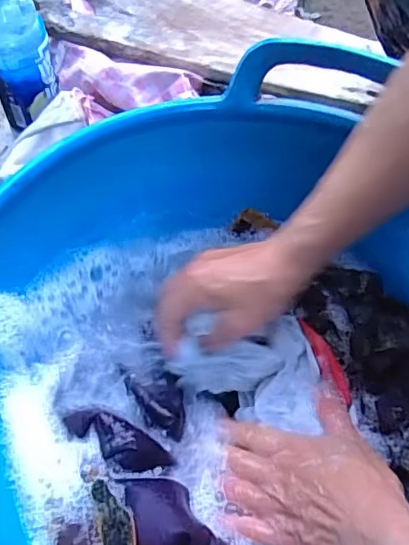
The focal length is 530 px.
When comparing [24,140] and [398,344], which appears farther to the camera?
[24,140]

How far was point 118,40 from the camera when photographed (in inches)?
21.85

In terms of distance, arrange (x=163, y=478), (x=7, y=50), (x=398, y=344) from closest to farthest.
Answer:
(x=163, y=478)
(x=398, y=344)
(x=7, y=50)

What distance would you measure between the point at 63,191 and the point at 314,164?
200 mm

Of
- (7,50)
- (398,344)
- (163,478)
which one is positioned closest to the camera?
(163,478)

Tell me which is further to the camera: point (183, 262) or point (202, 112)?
point (183, 262)

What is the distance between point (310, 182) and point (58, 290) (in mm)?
222

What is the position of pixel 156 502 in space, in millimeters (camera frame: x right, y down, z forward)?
(-33, 147, 363)

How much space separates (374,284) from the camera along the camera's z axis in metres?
0.44

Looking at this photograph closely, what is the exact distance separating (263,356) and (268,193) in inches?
5.39

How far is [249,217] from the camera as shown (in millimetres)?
466

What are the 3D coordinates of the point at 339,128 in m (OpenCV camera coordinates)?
(0.100, -0.110, 0.402)

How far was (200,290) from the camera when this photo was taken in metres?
0.38

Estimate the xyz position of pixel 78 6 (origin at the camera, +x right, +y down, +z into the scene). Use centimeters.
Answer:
(-15.3, -32.5, 60.3)

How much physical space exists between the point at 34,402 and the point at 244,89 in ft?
0.91

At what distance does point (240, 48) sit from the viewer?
1.855 feet

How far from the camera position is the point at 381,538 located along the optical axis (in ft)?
1.02

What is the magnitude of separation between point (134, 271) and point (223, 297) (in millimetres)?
108

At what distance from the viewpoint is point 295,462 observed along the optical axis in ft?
1.26

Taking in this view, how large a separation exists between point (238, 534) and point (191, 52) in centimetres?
44.8

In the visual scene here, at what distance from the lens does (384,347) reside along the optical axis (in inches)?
17.07

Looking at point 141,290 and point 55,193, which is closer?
point 55,193

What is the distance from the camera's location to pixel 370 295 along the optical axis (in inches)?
17.22
